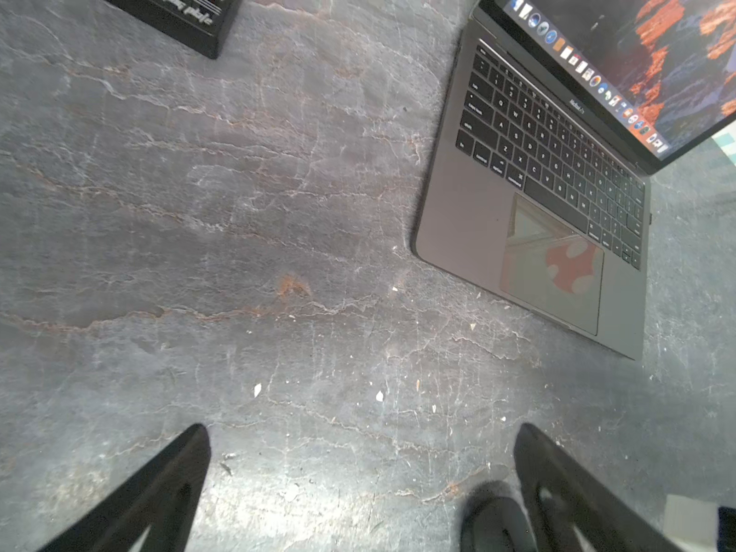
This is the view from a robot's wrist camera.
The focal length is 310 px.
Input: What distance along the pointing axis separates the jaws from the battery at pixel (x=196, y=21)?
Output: It's 140 mm.
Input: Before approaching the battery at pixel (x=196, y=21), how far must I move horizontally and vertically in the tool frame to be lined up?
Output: It's 87 mm left and 124 mm up in the gripper's frame.
